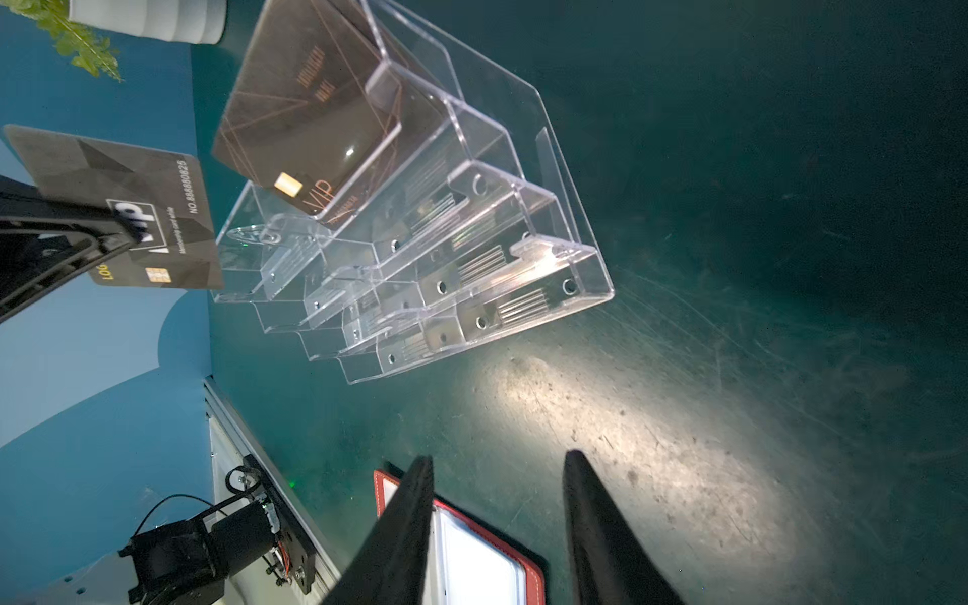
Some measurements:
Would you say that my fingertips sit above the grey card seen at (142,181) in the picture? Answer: no
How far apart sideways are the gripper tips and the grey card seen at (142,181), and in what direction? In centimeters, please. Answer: 15.0 to the left
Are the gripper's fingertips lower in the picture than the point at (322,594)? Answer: no
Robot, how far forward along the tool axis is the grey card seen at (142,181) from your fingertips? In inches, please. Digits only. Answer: 3.5
